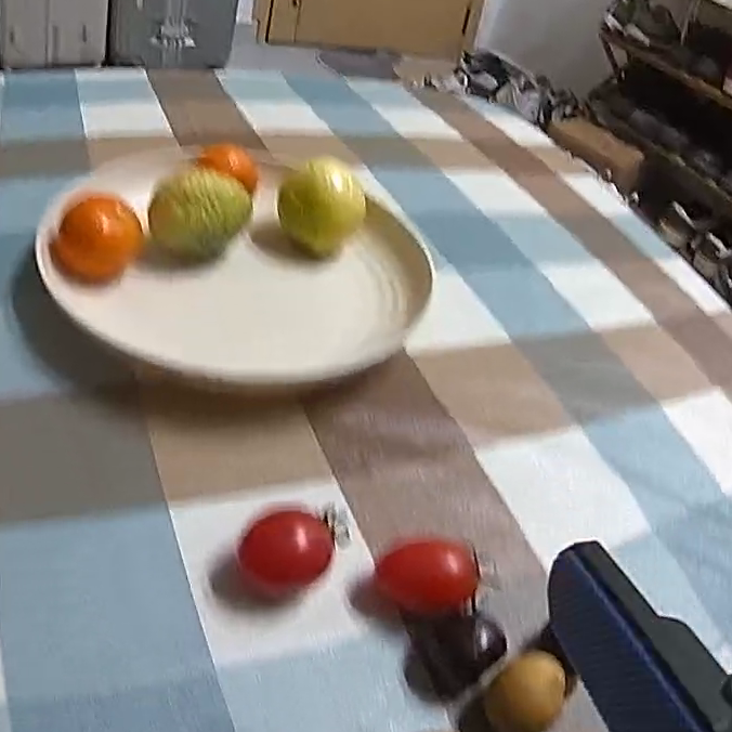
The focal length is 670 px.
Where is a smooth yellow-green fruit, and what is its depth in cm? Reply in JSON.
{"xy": [321, 205], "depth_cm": 34.1}
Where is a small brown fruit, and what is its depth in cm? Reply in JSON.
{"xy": [525, 698], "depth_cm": 16.9}
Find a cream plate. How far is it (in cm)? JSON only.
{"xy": [261, 317], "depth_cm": 32.1}
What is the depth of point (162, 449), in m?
0.26
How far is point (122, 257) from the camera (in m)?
0.31
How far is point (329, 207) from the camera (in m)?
0.34
